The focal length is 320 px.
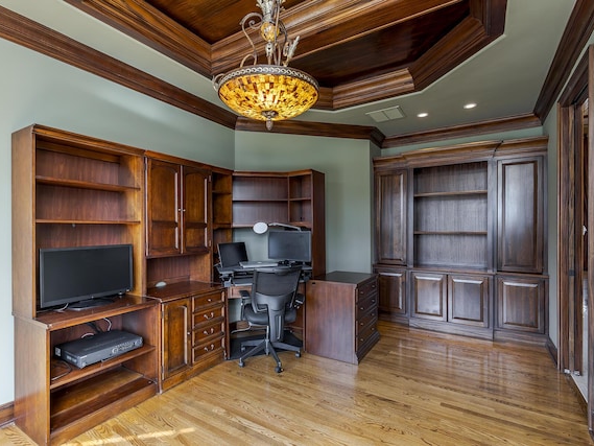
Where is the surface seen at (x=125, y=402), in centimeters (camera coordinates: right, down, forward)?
(-125, 131, 233)

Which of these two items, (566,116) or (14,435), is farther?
(566,116)

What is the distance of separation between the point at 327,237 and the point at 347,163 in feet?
3.45

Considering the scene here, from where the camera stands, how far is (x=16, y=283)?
6.99ft

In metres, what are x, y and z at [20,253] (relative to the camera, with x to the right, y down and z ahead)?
(-1.84, 0.20, 2.10)

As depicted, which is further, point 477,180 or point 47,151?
point 477,180

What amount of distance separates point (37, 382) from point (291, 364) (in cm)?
199

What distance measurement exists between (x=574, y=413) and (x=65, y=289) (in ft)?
12.1

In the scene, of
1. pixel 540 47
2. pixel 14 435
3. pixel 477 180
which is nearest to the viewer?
pixel 14 435

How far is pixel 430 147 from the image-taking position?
175 inches

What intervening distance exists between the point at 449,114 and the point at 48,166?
4109mm

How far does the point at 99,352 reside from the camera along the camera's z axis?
223cm

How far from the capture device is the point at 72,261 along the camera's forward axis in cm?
230

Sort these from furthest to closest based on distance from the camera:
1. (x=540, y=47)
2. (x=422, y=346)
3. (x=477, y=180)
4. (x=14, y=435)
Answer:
(x=477, y=180) → (x=422, y=346) → (x=540, y=47) → (x=14, y=435)

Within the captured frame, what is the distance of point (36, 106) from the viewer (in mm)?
2295

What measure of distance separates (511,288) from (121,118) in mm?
4449

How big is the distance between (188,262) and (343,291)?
1.66 meters

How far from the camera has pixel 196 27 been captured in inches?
100

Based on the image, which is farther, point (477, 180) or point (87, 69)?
point (477, 180)

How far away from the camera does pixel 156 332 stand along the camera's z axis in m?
2.57

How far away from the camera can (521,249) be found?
377cm

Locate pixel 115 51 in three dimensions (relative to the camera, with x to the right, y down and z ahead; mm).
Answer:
(-1452, -1367, 2543)

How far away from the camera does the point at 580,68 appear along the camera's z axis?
7.44 ft
